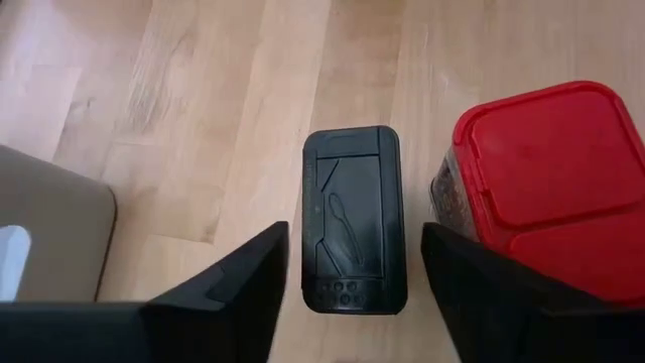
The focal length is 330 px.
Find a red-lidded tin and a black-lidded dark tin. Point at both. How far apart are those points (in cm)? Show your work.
Red-lidded tin: at (540, 176), depth ≈ 8.9 cm
Black-lidded dark tin: at (352, 218), depth ≈ 9.8 cm
Difference across the image ≈ 5.3 cm
Depth difference = 9.8 − 8.9 = 0.9 cm
Total distance = √(difference across the image² + depth difference²) = √(5.3² + 0.9²) = 5.4 cm
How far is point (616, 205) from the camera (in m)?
0.084
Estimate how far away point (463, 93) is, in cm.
18.2
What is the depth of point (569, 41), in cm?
17.7
